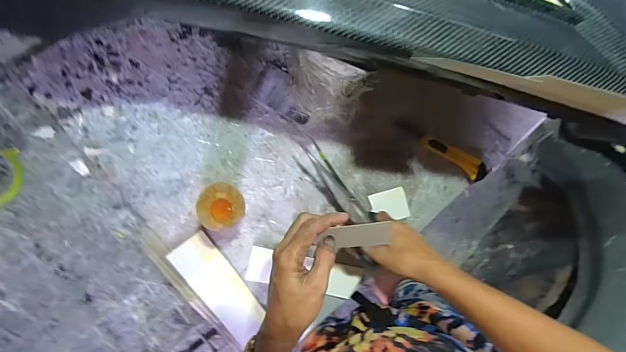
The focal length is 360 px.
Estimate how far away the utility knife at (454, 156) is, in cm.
69.1
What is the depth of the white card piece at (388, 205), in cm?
66.6
